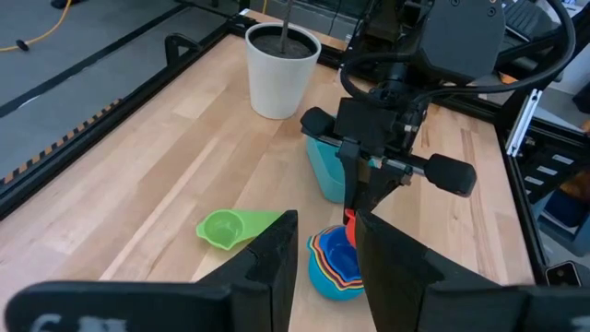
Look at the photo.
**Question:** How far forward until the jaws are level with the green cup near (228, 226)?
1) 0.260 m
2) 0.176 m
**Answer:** 1

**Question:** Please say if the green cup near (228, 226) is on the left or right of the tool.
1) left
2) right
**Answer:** 1

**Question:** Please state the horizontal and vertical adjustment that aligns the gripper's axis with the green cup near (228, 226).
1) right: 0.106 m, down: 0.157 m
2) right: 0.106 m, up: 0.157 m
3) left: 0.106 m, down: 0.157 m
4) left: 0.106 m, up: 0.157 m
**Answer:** 3

